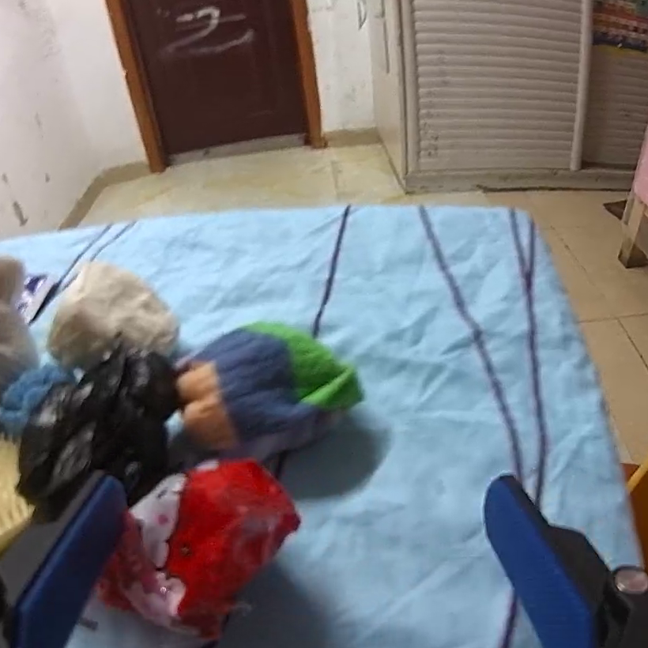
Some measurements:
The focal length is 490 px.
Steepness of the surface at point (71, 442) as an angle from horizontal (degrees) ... 5
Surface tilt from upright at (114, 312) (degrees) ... 50
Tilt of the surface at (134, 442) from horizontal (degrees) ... 54
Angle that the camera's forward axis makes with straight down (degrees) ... 49
